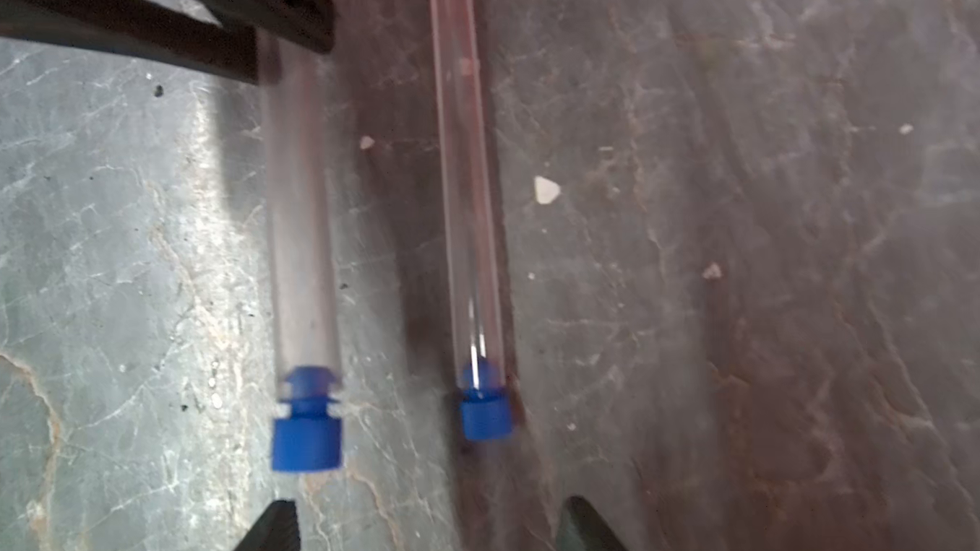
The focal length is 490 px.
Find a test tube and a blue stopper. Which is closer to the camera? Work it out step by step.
Test tube: at (469, 224), depth ≈ 16.6 cm
Blue stopper: at (306, 432), depth ≈ 10.5 cm
Depths: 10.5 < 16.6
Closer to the camera: blue stopper
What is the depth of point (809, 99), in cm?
16.6
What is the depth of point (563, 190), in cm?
16.6
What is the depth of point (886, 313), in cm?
15.8
